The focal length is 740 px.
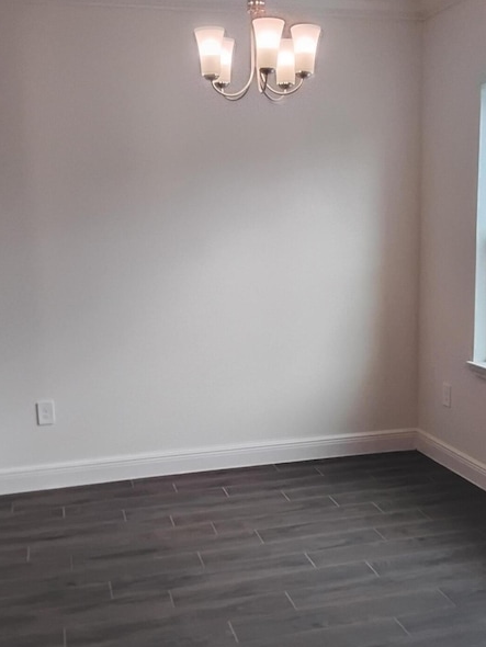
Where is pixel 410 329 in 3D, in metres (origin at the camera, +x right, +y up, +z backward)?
(0.96, -0.04, -4.22)

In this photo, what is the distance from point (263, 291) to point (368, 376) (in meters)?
0.80

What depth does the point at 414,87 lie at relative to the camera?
4.04 meters

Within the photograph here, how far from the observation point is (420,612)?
8.41ft

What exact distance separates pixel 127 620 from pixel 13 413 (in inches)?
58.7

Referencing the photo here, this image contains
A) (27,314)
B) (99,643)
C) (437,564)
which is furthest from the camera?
(27,314)

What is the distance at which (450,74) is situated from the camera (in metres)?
3.75

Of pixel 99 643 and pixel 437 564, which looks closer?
pixel 99 643

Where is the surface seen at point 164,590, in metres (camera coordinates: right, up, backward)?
(-0.30, -1.00, -2.75)

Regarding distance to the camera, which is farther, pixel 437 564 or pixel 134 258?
pixel 134 258

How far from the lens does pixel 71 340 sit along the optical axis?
3.73 metres

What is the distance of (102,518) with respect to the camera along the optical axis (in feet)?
11.2

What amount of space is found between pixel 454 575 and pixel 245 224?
2.00 m

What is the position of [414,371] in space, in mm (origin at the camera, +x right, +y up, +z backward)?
(988, -276, -4247)

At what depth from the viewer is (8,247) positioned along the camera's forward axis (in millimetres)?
3580

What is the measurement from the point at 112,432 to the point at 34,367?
527mm

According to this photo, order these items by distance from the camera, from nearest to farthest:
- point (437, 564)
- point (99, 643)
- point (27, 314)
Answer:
1. point (99, 643)
2. point (437, 564)
3. point (27, 314)

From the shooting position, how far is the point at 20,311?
363 cm

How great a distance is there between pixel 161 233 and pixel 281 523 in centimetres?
156

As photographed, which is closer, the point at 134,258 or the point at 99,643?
the point at 99,643

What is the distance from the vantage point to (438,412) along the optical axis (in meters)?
4.07

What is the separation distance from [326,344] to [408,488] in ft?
2.93

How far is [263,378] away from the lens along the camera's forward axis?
403 cm
